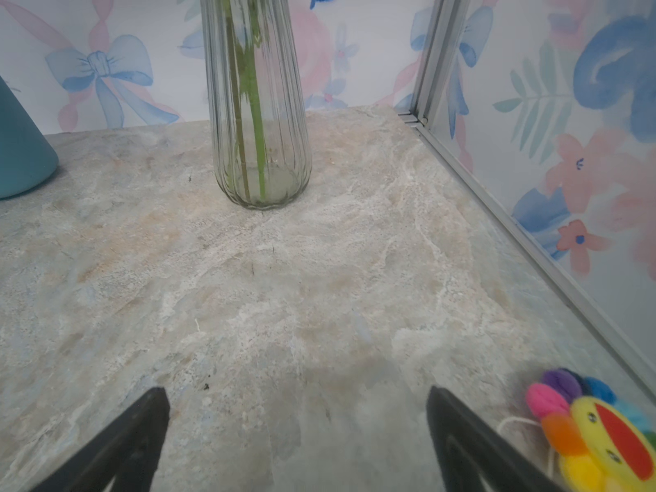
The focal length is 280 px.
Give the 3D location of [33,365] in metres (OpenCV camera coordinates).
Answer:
(-0.205, 0.078, 0.170)

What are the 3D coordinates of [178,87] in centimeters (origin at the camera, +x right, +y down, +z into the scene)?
(-23.9, -23.6, 41.4)

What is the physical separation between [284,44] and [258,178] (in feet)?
0.34

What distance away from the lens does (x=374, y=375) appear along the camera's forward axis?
185 mm

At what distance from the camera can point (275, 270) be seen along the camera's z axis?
0.24 metres

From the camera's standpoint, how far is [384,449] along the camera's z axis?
15.9 centimetres

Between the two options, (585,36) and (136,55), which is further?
(136,55)

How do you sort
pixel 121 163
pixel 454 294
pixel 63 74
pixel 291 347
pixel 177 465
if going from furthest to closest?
pixel 63 74 → pixel 121 163 → pixel 454 294 → pixel 291 347 → pixel 177 465

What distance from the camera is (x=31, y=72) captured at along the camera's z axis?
0.35 m

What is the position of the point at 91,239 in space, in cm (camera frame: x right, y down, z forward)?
(-23.4, -0.6, 24.8)

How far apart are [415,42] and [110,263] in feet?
1.67

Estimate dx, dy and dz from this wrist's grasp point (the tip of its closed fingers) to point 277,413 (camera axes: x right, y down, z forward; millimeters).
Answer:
(-19, 45, 72)

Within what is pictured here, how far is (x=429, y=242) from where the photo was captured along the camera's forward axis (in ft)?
0.89

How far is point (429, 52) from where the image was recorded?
44.8cm

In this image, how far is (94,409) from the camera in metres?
0.16

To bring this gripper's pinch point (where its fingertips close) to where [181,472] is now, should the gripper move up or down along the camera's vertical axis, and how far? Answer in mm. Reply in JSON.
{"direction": "down", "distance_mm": 66}

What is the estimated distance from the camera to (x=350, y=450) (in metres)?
0.16

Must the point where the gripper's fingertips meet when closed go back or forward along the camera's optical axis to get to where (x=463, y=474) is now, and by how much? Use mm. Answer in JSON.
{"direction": "back", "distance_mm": 20}

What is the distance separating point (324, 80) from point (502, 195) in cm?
31.2

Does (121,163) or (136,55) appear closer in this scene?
(121,163)

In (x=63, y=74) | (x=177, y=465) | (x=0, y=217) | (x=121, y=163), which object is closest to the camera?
(x=177, y=465)

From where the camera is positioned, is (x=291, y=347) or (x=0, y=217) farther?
(x=0, y=217)

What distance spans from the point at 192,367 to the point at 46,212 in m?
0.26

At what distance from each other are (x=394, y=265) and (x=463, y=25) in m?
0.38

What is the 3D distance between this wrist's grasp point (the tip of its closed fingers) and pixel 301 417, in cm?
8.6

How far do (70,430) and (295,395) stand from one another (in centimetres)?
13.6

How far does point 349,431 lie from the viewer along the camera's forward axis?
0.536 ft
